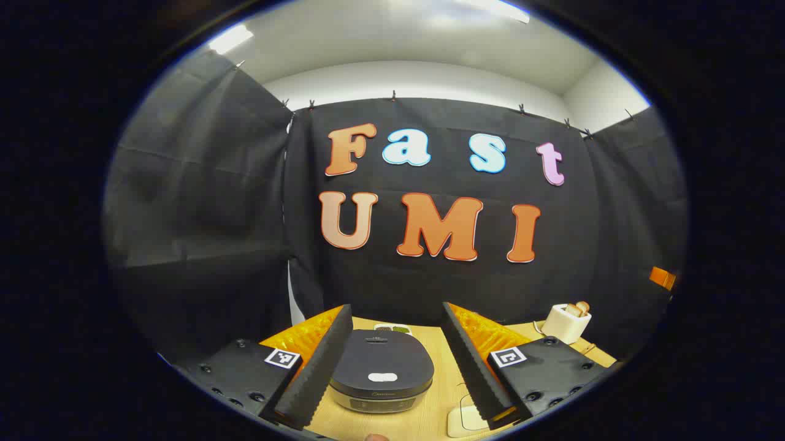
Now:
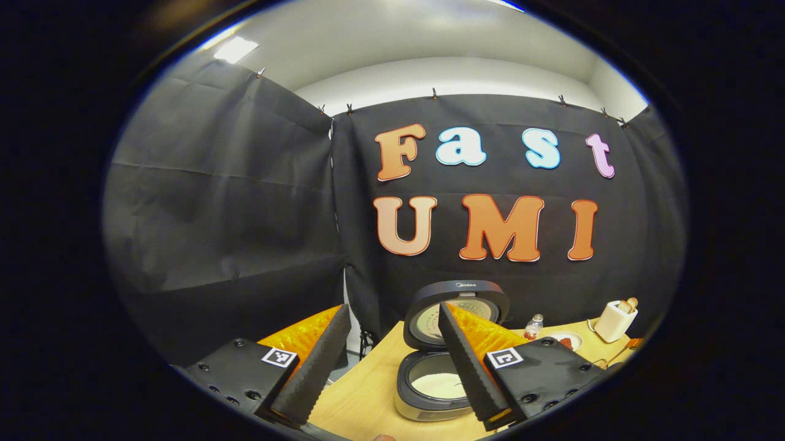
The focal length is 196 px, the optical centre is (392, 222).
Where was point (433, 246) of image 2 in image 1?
[372, 241]
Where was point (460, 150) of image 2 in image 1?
[406, 151]
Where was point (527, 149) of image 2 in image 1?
[472, 153]
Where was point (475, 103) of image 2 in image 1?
[430, 107]
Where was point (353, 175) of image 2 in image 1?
[304, 168]
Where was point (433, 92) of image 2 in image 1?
[392, 94]
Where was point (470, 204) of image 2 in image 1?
[409, 203]
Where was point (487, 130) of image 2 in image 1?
[436, 133]
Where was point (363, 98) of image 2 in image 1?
[326, 96]
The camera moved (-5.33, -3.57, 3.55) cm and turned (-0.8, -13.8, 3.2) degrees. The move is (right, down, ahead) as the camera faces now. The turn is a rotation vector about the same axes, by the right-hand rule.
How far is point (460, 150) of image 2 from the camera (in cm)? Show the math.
In image 1: (406, 151)
Lens distortion: too large to triangulate
Estimated depth: about 75.2 cm
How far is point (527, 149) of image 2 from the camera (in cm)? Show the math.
In image 1: (472, 153)
Lens distortion: too large to triangulate
Estimated depth: about 64.6 cm
